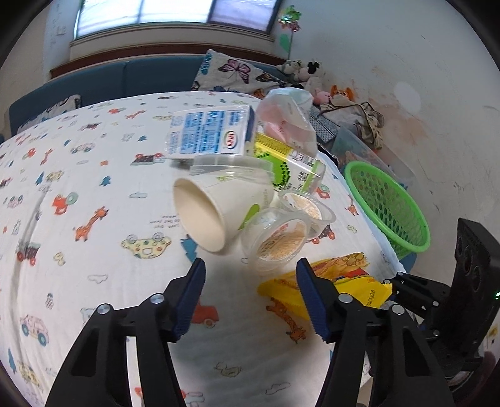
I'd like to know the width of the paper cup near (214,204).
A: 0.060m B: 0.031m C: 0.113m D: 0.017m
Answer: A: 0.060m
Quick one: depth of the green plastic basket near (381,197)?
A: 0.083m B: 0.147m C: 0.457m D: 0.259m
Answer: C: 0.457m
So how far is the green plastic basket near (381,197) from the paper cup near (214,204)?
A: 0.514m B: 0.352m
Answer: A: 0.514m
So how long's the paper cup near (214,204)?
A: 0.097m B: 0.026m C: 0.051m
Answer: A: 0.097m
